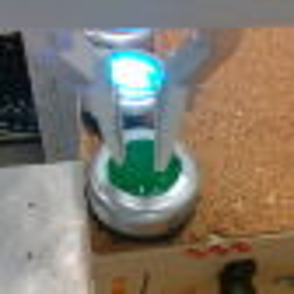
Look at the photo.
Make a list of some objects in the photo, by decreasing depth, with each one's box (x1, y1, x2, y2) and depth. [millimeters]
1. black keyboard: [0, 32, 38, 140], 2064 mm
2. silver round container: [84, 28, 154, 52], 298 mm
3. black plastic part: [220, 259, 256, 294], 283 mm
4. silver round container: [88, 130, 200, 238], 207 mm

